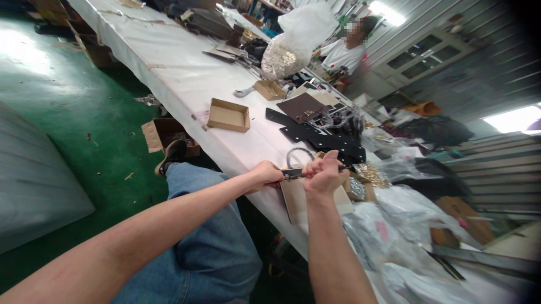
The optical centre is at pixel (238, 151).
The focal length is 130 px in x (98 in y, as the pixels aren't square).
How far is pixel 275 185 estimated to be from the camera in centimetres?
41.1

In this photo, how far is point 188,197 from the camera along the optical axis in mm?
217

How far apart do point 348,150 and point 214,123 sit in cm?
59.2

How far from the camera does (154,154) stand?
1.029 m

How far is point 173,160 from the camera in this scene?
0.720 meters

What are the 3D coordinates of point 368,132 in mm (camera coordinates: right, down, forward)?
(822, -157, 828)

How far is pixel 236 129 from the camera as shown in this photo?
485 mm

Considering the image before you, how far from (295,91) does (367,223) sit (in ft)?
2.754

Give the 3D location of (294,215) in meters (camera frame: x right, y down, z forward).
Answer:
(0.155, 0.232, 0.362)

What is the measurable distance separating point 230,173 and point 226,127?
22.9cm

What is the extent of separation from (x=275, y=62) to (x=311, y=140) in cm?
68.6

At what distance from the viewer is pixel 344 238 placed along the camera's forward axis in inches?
10.68

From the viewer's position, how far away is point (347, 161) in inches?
23.43

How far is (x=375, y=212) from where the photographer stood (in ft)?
1.533

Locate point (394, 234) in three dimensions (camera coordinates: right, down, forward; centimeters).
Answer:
(54.5, 38.3, 45.5)

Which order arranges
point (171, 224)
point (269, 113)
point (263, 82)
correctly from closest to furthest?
point (171, 224) < point (269, 113) < point (263, 82)

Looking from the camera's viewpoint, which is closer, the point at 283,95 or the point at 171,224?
the point at 171,224

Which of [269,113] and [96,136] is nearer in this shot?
[269,113]

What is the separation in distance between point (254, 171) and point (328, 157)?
0.171m

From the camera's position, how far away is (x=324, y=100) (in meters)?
0.727

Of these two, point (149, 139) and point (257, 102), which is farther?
point (149, 139)

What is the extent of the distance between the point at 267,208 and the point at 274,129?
16.33 inches

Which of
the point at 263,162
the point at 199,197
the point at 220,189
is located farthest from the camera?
the point at 263,162
